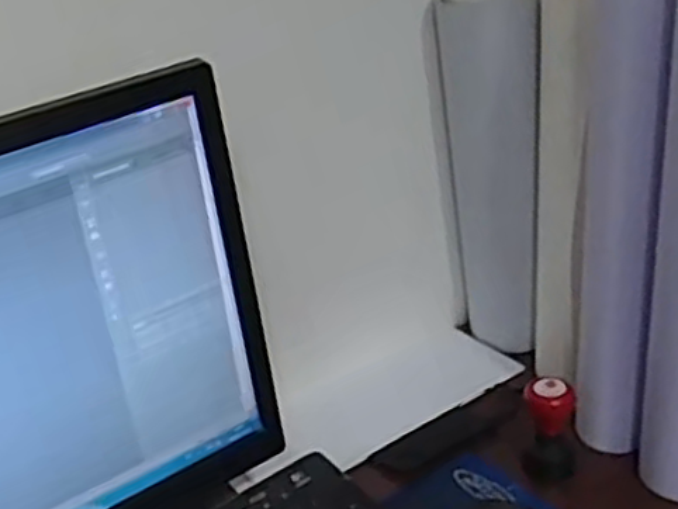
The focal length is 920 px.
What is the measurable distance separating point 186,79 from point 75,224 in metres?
0.105

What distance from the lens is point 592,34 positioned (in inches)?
24.77

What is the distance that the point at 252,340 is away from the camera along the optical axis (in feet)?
1.956

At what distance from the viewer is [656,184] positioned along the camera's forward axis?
23.92 inches

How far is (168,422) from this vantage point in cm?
57.4

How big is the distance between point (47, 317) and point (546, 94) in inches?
16.33

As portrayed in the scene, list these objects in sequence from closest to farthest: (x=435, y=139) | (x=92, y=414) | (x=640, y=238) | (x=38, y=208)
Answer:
(x=38, y=208)
(x=92, y=414)
(x=640, y=238)
(x=435, y=139)

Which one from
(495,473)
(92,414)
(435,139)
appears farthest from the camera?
(435,139)

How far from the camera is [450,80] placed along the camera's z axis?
758mm

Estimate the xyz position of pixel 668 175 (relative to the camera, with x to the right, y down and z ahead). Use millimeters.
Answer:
(208, -50, 598)

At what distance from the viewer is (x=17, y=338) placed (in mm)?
496

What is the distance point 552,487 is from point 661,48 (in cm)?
33.1

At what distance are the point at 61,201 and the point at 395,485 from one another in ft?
1.205

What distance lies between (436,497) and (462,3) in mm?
376

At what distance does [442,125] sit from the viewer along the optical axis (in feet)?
2.601

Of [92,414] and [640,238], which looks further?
[640,238]

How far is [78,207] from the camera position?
497mm

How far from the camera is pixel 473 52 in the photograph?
28.28 inches

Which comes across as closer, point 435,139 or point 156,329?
point 156,329

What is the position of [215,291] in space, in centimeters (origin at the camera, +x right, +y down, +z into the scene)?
(-7.7, 2.3, 57.0)

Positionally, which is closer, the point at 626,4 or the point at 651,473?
the point at 626,4

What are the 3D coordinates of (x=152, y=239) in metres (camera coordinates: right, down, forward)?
(-0.110, -0.009, 0.534)

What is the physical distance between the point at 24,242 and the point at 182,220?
0.098 metres
